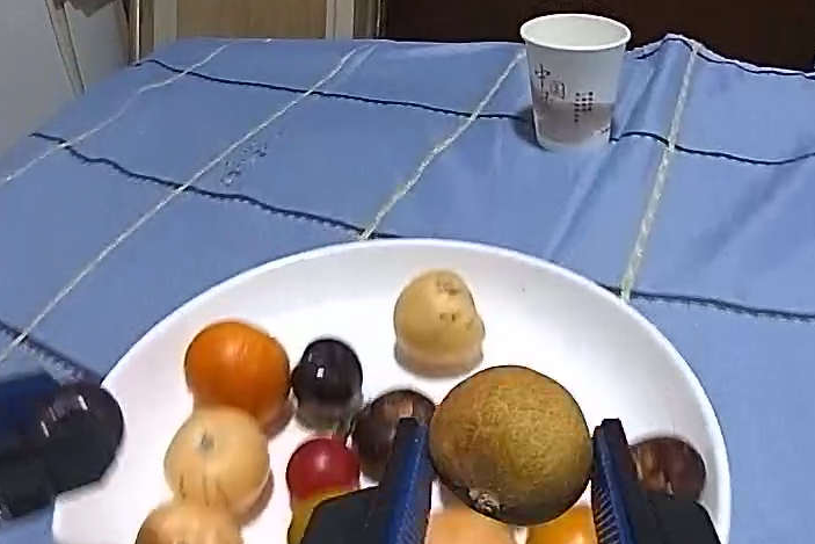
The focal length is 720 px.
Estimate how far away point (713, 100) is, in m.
0.549
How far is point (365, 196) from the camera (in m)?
0.454
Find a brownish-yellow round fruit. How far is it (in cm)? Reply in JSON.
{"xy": [511, 445], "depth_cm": 11.1}
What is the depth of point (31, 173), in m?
0.477
